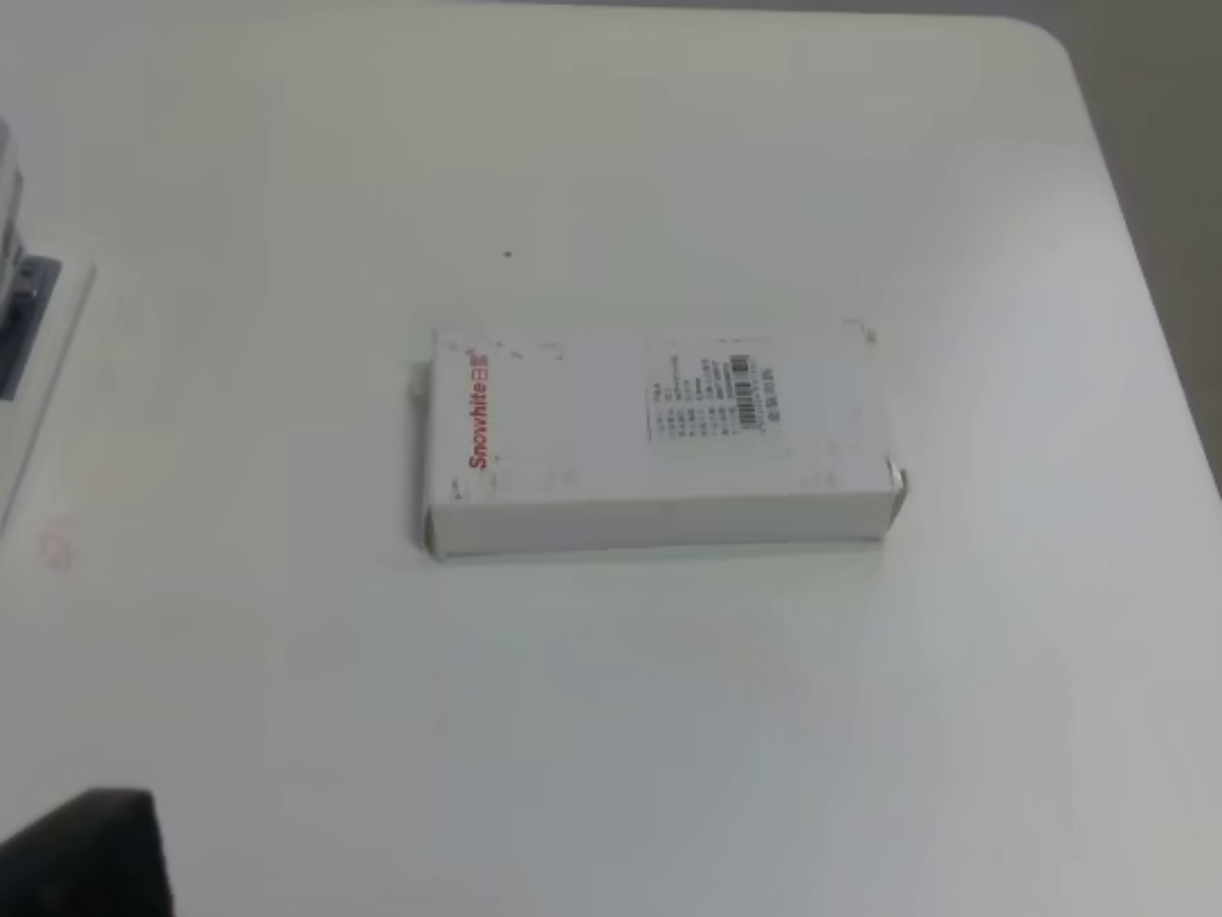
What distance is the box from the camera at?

44.5 cm

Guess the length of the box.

15.1 cm

